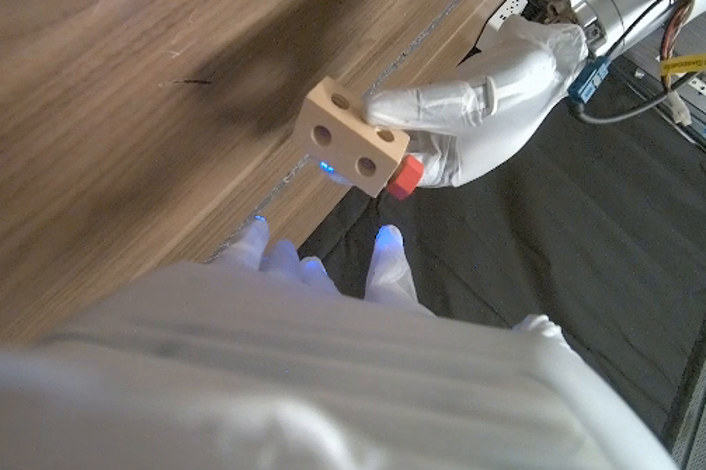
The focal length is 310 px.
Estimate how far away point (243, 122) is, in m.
0.265
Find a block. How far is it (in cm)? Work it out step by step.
Pixel: (355, 138)
Edges: (302, 105), (392, 174)
Size in the image = √((392 - 302)² + (174 - 105)²) = 113 px
True size ≈ 6.6 cm
Depth = focal length × true size / size in the image = 310 × 6.6 / 113 = 18.1 cm
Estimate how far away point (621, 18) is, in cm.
22.6
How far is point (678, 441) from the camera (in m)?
0.649
